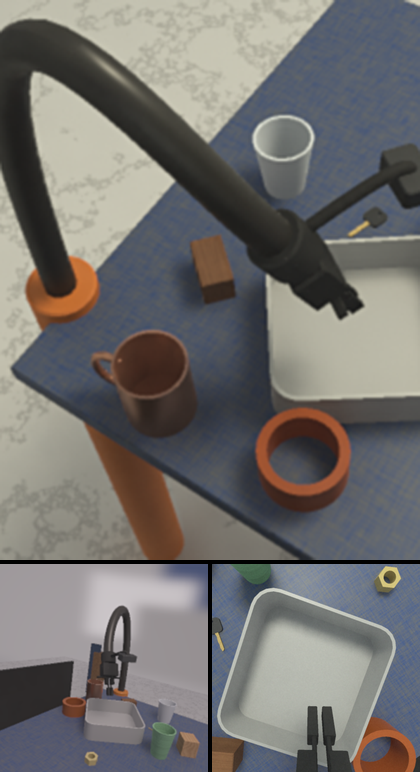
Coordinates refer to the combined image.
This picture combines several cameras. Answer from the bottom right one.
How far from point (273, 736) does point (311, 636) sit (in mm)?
178

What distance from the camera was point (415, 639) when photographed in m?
0.276

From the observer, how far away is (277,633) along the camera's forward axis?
0.252m

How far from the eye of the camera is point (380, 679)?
0.216 meters

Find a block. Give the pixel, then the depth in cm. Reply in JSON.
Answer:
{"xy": [216, 755], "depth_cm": 21.9}

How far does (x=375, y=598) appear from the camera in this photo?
0.265 meters

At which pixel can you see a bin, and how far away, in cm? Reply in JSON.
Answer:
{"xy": [302, 672], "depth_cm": 26.0}

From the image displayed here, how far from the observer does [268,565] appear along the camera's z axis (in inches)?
8.86

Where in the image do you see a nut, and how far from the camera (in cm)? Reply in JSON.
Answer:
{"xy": [391, 576], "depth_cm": 25.7}

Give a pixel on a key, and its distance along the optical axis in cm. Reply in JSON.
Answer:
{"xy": [215, 629], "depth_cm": 24.2}

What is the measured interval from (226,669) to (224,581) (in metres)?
0.151

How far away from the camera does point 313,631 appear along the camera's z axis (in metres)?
0.257

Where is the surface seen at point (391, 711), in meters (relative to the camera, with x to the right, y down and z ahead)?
(0.138, 0.081, 0.281)

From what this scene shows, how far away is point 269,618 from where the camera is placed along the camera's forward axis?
0.249 meters

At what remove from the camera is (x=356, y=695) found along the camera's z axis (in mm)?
271

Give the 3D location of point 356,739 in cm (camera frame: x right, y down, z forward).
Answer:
(5.9, 10.6, 22.4)

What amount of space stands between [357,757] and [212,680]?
27.5 centimetres
